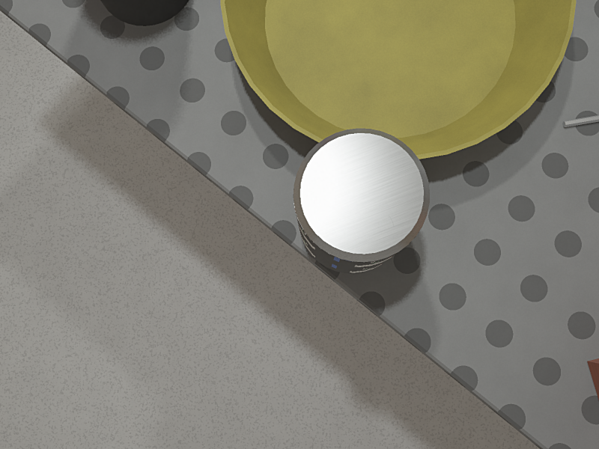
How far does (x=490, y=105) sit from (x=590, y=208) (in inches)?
4.02

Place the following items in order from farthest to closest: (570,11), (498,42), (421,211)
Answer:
(498,42) > (570,11) > (421,211)

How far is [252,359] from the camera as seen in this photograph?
1.235 meters

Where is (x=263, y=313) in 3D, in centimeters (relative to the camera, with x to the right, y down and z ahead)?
(-7.5, 18.4, 124.8)

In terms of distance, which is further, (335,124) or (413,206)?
(335,124)

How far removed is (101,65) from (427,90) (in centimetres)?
24.4

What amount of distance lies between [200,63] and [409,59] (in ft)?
0.512

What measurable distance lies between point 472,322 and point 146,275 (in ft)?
3.138

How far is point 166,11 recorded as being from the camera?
44.6cm

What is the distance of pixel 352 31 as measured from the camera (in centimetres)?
44.8

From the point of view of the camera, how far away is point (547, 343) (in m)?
0.416

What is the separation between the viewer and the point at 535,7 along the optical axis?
1.408 ft

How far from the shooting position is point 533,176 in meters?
0.432

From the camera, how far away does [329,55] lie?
0.446m

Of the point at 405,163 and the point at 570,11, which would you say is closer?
the point at 405,163

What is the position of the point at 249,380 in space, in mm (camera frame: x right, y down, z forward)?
(-102, 319, 1230)

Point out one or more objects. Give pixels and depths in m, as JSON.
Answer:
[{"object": "can", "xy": [359, 199], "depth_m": 0.322}]

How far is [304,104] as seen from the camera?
1.446 ft
